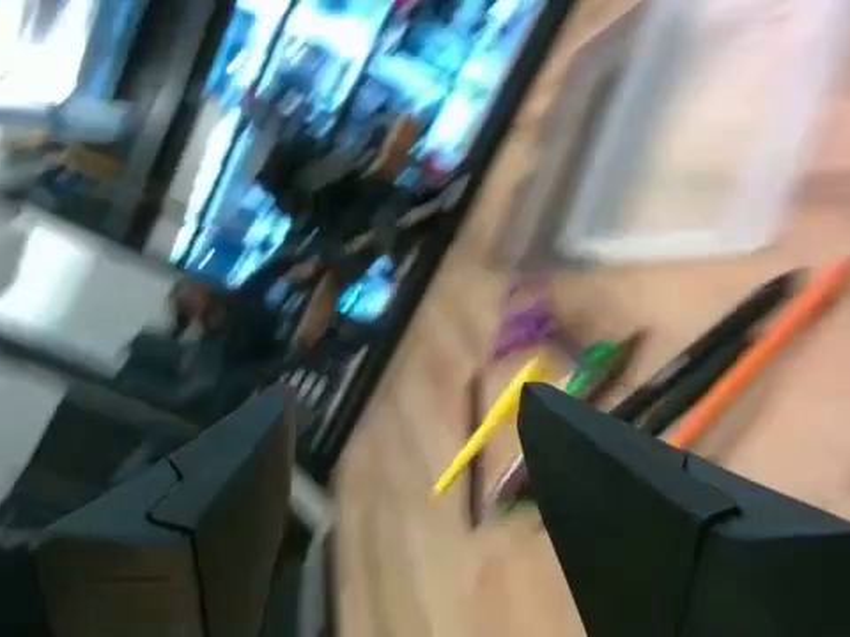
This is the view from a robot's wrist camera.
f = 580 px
### Where does the orange pencil at pixel (838, 275) sit laterally compared with the fingertips?
Right by 18.0 cm.

### Left or right of the gripper: the dark pen at pixel (760, 303)?
Right.

### Report the distance the dark pen at pixel (760, 303) lies ahead of the fingertips along the gripper's heading.
Approx. 14.6 cm.

### how far ahead along the gripper direction is the orange pencil at pixel (838, 275)
Approx. 12.7 cm.

